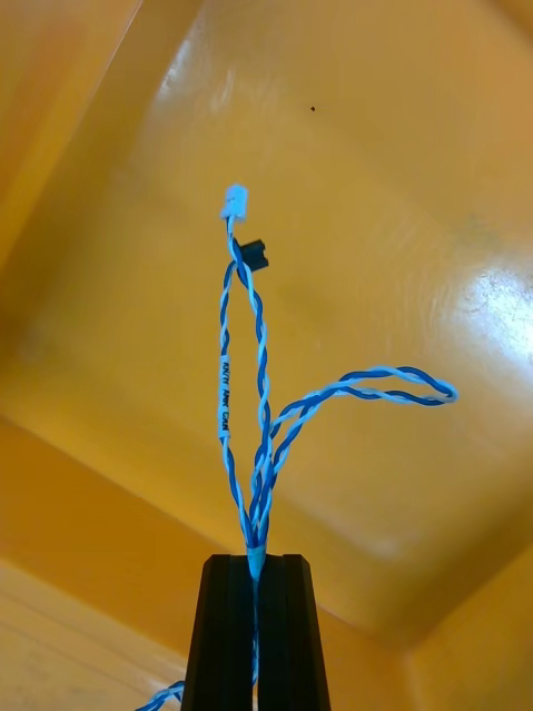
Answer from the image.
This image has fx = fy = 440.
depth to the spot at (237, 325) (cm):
20
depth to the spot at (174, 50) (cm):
17
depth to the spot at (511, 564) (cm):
24
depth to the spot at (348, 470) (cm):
23
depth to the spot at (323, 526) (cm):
24
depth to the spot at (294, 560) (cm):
10
